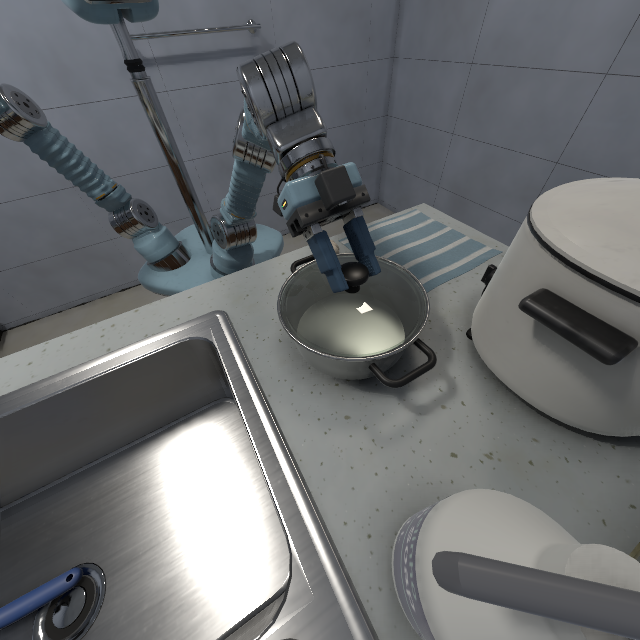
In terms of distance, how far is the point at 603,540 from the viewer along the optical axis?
0.251m

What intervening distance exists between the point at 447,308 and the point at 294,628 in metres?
0.433

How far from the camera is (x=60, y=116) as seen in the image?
1.178m

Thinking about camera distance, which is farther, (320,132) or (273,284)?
(273,284)

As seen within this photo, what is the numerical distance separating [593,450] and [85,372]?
67.8 centimetres

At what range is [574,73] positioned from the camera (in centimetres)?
105.7

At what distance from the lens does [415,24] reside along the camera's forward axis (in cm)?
150.3

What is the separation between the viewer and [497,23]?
47.12 inches

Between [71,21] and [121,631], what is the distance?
1.866 meters

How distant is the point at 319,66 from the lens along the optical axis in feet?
5.032

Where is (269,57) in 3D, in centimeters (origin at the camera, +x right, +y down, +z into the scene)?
(-5.1, -26.7, 27.0)

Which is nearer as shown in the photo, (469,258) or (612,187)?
(612,187)

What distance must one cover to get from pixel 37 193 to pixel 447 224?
1847 mm

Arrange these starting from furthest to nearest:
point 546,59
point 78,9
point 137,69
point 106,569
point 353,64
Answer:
point 353,64 > point 546,59 > point 137,69 > point 78,9 > point 106,569

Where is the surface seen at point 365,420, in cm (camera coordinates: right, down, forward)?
(5.8, 12.7, 33.7)

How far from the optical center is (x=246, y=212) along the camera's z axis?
76.1 centimetres

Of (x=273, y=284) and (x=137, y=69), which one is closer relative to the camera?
(x=273, y=284)

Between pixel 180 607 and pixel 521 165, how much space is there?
6.371 ft

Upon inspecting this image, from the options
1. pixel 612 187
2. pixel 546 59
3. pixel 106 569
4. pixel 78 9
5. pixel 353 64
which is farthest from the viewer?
pixel 353 64

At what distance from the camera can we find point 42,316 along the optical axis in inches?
64.85

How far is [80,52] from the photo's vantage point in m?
1.097

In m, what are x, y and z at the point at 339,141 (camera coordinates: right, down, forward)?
(0.137, -1.256, 1.872)

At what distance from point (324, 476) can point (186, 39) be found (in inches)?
72.09
